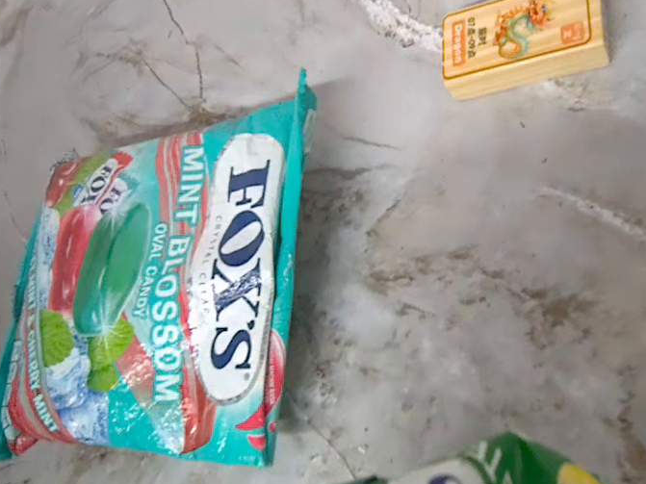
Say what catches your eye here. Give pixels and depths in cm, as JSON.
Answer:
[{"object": "wooden block", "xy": [525, 36], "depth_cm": 22.1}]

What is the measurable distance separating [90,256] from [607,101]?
211 mm

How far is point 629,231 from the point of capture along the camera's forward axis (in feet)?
0.64

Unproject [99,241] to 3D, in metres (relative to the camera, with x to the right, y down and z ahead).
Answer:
(-0.087, 0.000, 0.287)

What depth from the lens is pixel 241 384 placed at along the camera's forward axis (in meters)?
0.24

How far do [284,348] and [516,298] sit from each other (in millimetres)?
84

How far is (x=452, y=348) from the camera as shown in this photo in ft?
0.72

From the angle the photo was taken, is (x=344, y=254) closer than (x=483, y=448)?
No

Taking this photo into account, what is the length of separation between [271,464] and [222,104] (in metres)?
0.16

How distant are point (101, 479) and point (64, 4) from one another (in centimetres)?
26.5

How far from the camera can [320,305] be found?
0.26m

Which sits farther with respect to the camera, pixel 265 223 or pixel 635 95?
pixel 265 223

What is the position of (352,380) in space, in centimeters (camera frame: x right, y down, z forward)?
(1.3, 4.8, 24.1)

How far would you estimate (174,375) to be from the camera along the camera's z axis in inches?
10.19

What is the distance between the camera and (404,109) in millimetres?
261

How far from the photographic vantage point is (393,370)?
0.23m

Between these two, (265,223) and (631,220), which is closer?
(631,220)

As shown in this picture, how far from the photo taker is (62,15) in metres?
0.42
